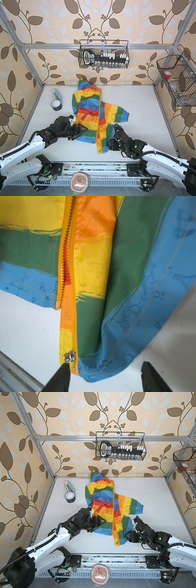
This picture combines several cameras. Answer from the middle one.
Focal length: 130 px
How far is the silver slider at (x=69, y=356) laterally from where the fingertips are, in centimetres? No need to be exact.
Looks like 4 cm to the left.
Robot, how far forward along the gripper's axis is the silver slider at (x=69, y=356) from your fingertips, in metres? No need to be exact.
Estimated 0.05 m.
